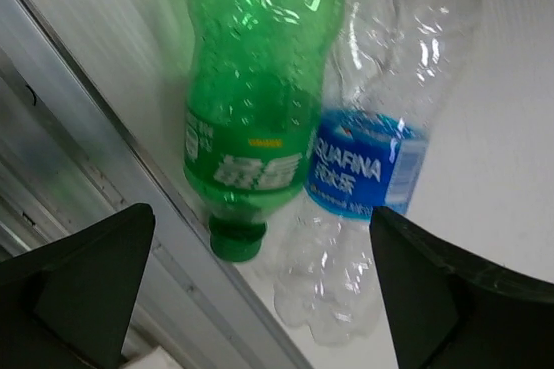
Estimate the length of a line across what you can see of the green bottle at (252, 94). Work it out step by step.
Real size ≈ 5.6 cm
Endpoints: (188, 93), (321, 96)
Size in the image = √((321 − 188)² + (96 − 93)²) = 133 px
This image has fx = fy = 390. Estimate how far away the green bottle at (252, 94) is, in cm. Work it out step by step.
Depth = focal length × real size / size in the image = 390 × 5.6 / 133 = 16.4 cm
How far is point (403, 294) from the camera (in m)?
0.111
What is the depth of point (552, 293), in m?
0.068
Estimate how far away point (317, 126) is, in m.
0.178
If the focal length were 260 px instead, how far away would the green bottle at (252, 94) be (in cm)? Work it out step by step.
Depth = focal length × real size / size in the image = 260 × 5.6 / 133 = 10.9 cm
